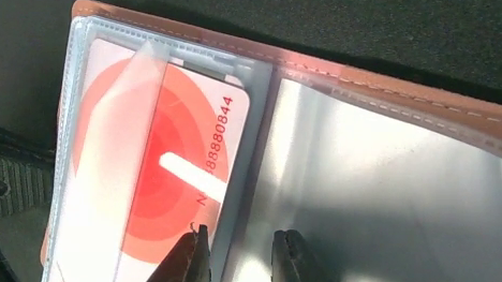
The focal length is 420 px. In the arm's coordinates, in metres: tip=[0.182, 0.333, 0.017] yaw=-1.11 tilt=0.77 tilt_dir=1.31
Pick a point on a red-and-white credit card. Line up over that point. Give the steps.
Red-and-white credit card: at (192, 141)
Going straight down, the gripper lands at: (257, 246)
Offset right in the picture ≈ -0.012 m
Offset up in the picture ≈ 0.025 m
Picture right, in the arm's axes = (cos(yaw), sin(yaw)) = (cos(-1.11), sin(-1.11)) = (0.445, -0.896)
Picture up, in the arm's axes = (-sin(yaw), cos(yaw)) = (0.896, 0.445)
Move = offset right × picture right + offset up × picture up = -0.012 × (0.445, -0.896) + 0.025 × (0.896, 0.445) = (0.017, 0.022) m
Goal = tip + move = (0.182, 0.333) + (0.017, 0.022) = (0.199, 0.355) m
Length of the move = √(0.017² + 0.022²) = 0.028 m
Lined up to begin with (within 0.02 m)? 0.028 ≥ 0.02, so no
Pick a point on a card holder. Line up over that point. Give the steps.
Card holder: at (432, 194)
Going straight down, the gripper lands at: (257, 246)
Offset right in the picture ≈ 0.039 m
Offset up in the picture ≈ 0.015 m
Picture right, in the arm's axes = (cos(yaw), sin(yaw)) = (cos(-1.11), sin(-1.11)) = (0.445, -0.896)
Picture up, in the arm's axes = (-sin(yaw), cos(yaw)) = (0.896, 0.445)
Move = offset right × picture right + offset up × picture up = 0.039 × (0.445, -0.896) + 0.015 × (0.896, 0.445) = (0.031, -0.028) m
Goal = tip + move = (0.182, 0.333) + (0.031, -0.028) = (0.213, 0.305) m
Length of the move = √(0.031² + (-0.028)²) = 0.042 m
Lined up to begin with (within 0.02 m)? 0.042 ≥ 0.02, so no
